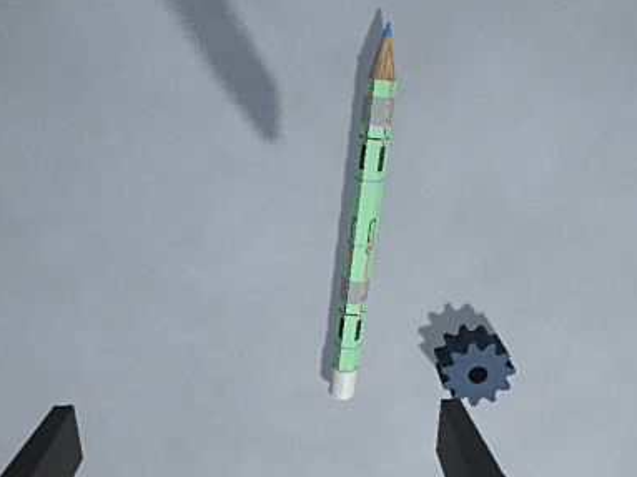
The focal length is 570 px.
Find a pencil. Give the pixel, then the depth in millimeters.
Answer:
(363, 218), 205 millimeters

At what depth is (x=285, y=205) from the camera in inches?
8.41

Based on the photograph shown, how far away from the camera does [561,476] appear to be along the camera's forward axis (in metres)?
0.256

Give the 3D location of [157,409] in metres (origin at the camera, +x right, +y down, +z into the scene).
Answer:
(-0.070, 0.074, 0.244)

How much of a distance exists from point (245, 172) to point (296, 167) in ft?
0.062

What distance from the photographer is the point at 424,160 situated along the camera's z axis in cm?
20.8

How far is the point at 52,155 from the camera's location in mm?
207

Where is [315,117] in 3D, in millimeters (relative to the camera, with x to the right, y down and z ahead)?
(-1, -43, 203)

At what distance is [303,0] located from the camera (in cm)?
19.0

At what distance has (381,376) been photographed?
238 millimetres

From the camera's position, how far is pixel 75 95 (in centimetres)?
20.0

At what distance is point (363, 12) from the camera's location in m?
0.192

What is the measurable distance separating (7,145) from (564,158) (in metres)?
0.202

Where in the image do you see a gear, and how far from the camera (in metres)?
[473,354], 0.217 metres
